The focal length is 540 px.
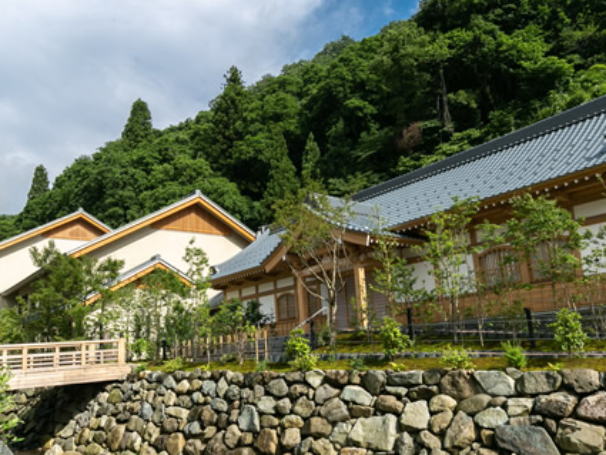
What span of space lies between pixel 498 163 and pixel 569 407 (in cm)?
1033

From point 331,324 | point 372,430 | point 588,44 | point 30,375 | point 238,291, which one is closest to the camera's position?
point 372,430

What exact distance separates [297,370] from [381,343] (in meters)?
1.90

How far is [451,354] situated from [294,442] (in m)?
3.24

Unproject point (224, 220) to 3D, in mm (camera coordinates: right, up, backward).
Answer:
(-4054, 384, -27940)

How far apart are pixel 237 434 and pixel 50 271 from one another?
10.5 meters

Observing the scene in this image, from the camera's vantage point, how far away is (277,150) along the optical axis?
38.3 m

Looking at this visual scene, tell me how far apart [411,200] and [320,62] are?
42584 mm

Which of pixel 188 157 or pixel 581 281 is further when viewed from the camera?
pixel 188 157

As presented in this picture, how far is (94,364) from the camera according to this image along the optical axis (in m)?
16.2

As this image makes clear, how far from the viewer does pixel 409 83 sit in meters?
33.2

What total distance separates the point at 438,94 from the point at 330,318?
80.6ft

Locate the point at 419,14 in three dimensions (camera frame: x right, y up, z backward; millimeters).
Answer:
(7886, 14341, -36040)

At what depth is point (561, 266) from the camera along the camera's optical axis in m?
9.20

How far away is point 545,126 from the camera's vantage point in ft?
52.6

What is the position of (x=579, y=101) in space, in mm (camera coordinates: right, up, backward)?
(12917, 5871, -25119)

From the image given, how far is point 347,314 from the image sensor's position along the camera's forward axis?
54.9ft

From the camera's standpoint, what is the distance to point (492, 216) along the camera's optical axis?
13.1 metres

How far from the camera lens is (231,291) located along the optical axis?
22355 mm

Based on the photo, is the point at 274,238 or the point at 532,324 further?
the point at 274,238

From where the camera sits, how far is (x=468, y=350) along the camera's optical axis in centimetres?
921

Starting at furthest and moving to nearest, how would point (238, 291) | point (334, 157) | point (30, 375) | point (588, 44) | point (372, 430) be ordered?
point (334, 157), point (588, 44), point (238, 291), point (30, 375), point (372, 430)

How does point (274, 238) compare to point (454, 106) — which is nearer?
point (274, 238)
